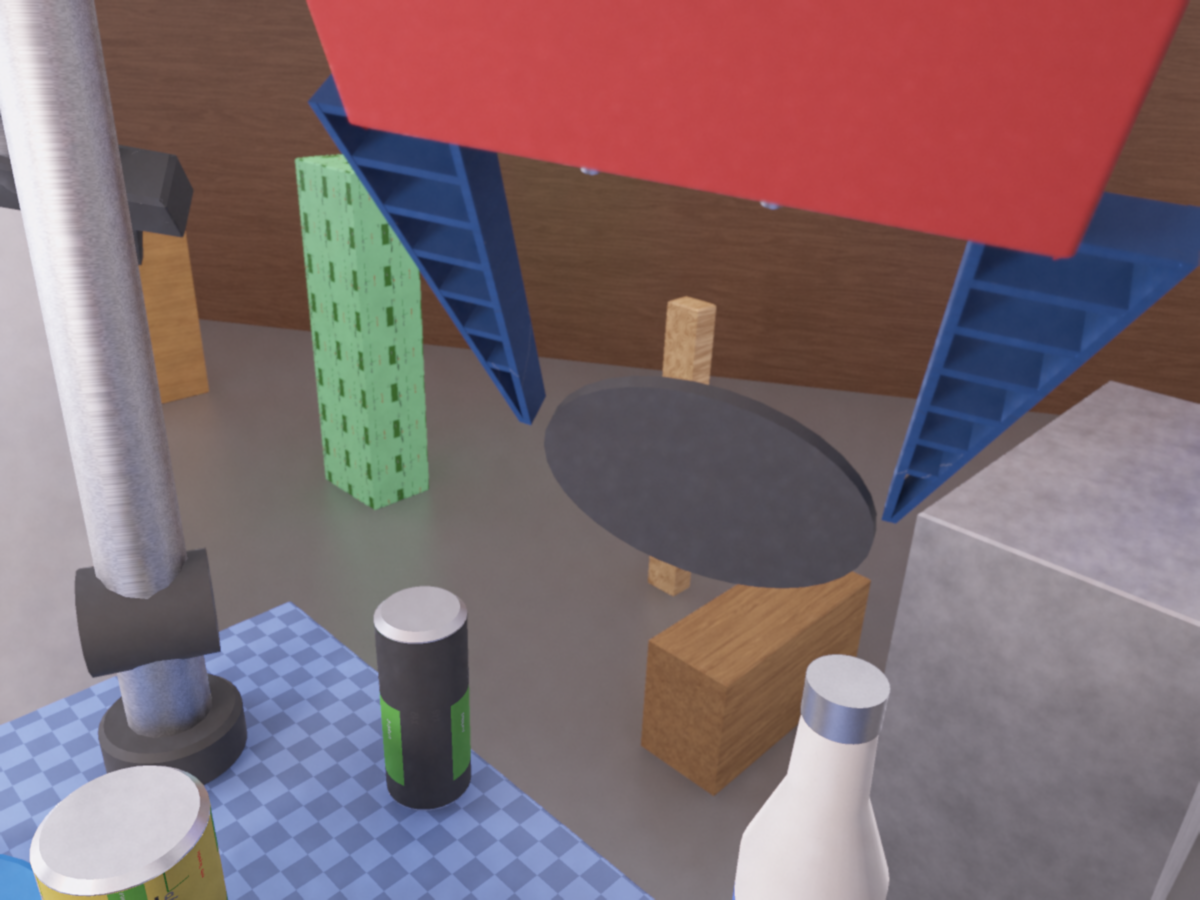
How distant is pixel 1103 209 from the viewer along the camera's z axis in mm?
164

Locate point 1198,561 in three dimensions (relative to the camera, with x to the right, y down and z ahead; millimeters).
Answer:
(745, 139, 1177)

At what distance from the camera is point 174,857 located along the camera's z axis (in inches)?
16.33

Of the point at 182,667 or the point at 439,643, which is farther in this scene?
the point at 182,667

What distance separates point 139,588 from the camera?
539 millimetres

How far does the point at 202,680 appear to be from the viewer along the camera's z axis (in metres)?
0.590

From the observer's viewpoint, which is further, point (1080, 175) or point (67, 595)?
point (67, 595)

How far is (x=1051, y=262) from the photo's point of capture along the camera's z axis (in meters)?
0.176

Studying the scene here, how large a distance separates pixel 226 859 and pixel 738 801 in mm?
1354

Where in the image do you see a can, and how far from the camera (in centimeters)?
(424, 696), 53.9 centimeters

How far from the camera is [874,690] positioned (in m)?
0.344

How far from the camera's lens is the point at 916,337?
3.507 m

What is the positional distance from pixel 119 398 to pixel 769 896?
0.404 metres

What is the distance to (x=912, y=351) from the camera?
3532 mm

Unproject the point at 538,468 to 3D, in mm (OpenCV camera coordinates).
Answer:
(-192, 58, 2947)

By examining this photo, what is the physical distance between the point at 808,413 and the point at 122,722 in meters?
3.048

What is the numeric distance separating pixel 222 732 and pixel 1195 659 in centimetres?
103.0

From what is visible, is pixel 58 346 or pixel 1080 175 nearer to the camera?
pixel 1080 175
